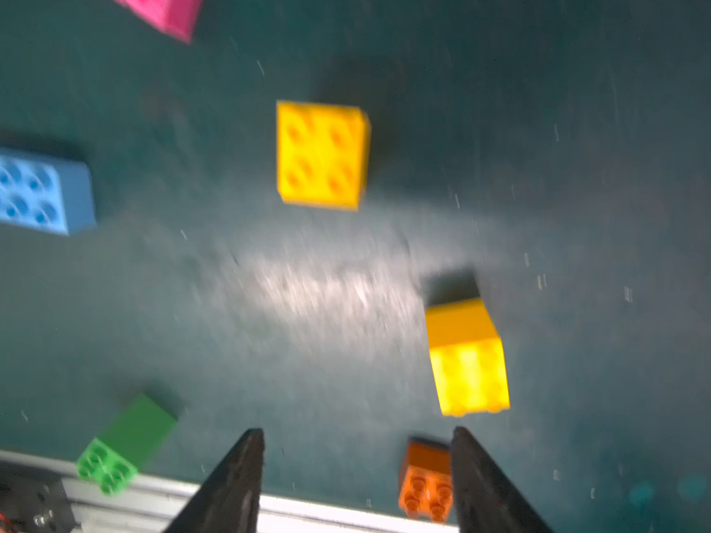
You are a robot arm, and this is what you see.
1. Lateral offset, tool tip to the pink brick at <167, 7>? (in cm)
left by 7.5 cm
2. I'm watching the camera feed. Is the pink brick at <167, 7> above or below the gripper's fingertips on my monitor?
above
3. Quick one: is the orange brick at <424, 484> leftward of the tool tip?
no
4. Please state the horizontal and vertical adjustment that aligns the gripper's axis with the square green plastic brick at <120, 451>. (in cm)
left by 14.3 cm / down by 9.7 cm
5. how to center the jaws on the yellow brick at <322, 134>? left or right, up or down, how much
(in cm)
left by 1.0 cm / up by 7.6 cm
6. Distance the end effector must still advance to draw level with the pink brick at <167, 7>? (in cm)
9.8 cm
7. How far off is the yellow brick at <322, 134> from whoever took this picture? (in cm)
12.1 cm
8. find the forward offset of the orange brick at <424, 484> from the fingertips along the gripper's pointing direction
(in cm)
6.3 cm
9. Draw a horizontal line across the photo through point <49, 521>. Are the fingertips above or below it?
above
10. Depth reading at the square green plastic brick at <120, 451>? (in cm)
20.0 cm
